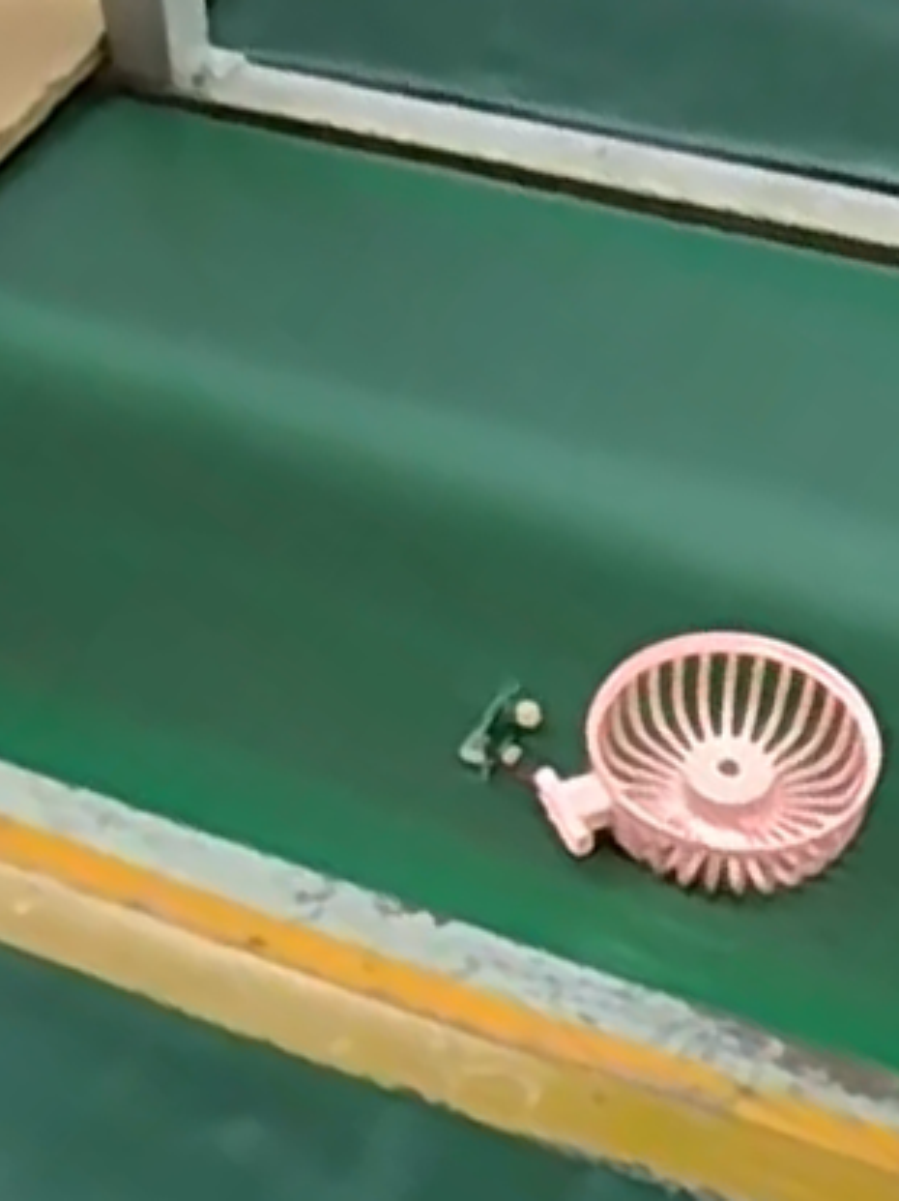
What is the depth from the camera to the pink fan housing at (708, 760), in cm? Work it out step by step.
Opposite edges: (531, 776), (879, 773)
Physical span parallel to the image plane ≈ 11.2 cm
Span in pixels = √((879 - 531)² + (776 - 773)²) = 348 px
Focal length ≈ 1890 px
Depth = focal length · physical span / span in pixels = 1890 · 11.2 / 348 = 60.8 cm
